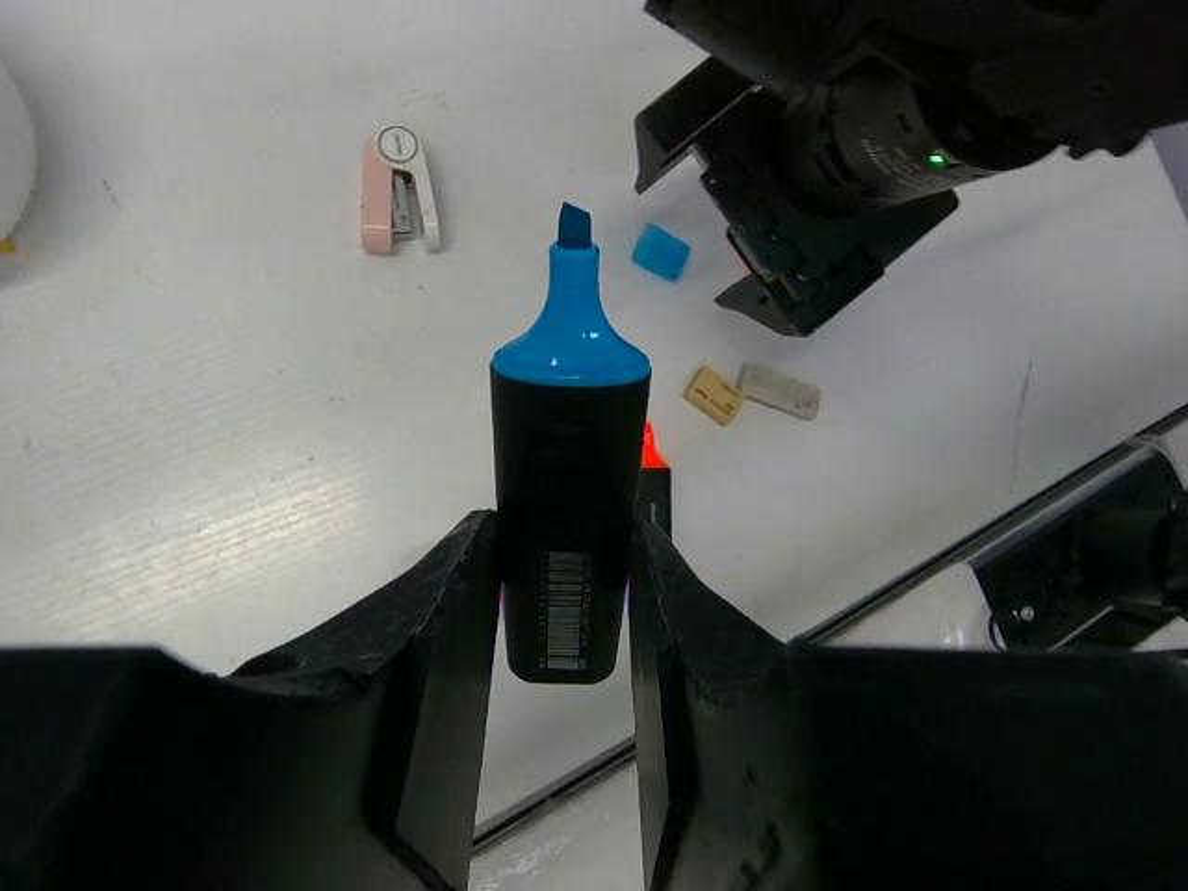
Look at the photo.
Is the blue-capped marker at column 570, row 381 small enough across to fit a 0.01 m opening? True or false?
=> False
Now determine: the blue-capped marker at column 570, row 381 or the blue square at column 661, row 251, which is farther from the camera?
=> The blue square is the farther one.
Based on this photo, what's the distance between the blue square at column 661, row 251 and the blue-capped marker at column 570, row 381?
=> Roughly 34.5 cm.
